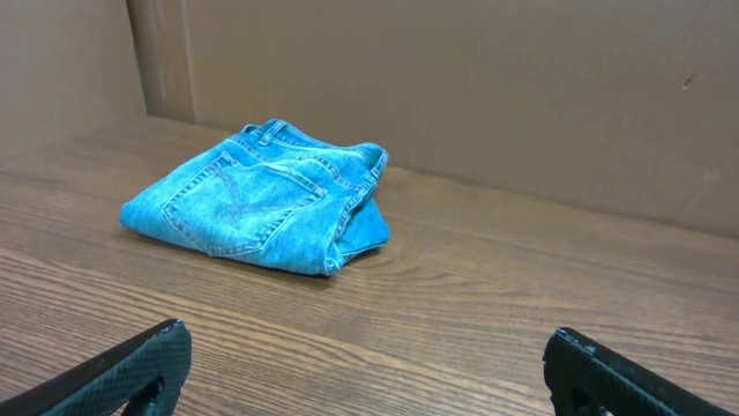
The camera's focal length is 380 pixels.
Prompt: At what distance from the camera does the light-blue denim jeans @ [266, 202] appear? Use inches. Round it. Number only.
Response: 16

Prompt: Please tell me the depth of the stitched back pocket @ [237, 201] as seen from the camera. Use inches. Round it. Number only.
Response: 15

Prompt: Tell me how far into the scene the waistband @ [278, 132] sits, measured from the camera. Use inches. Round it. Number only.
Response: 20

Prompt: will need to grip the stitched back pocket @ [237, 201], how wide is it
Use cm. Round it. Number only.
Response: 13

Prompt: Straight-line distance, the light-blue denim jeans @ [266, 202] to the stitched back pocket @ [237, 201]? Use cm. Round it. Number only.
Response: 3

